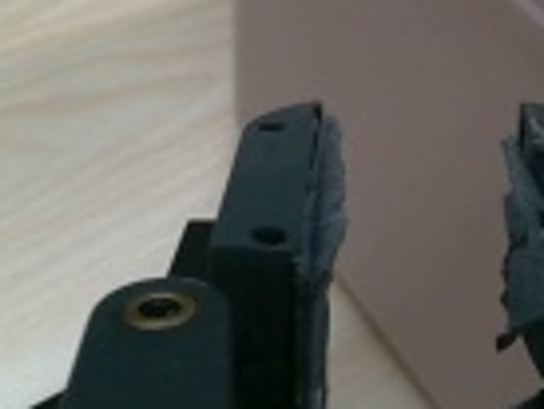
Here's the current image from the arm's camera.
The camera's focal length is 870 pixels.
Okay, the spot at (208,101) versus the spot at (410,192): which one's closer to the camera?

The spot at (410,192).

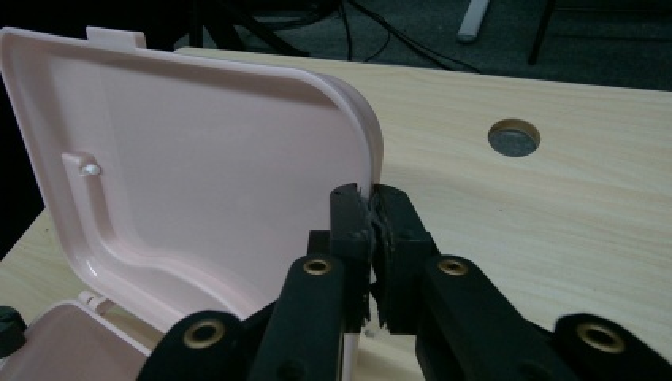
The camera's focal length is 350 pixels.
Okay, the spot at (593,50) versus the spot at (328,297): which one's closer to the camera?

The spot at (328,297).

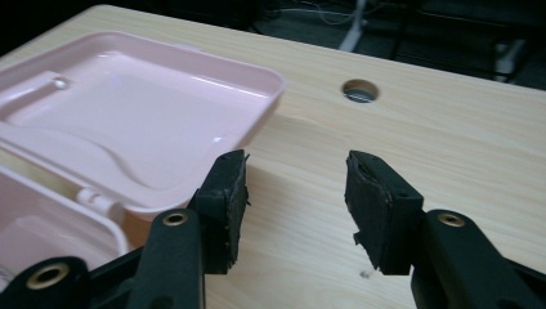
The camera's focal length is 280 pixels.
Okay, the spot at (220,32) versus the spot at (76,246): which one's closer to the camera?

The spot at (76,246).

